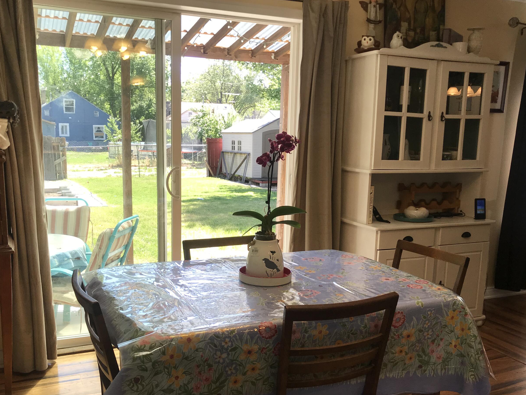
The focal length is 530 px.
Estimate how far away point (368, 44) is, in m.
3.33
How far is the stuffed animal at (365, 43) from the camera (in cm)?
338.9
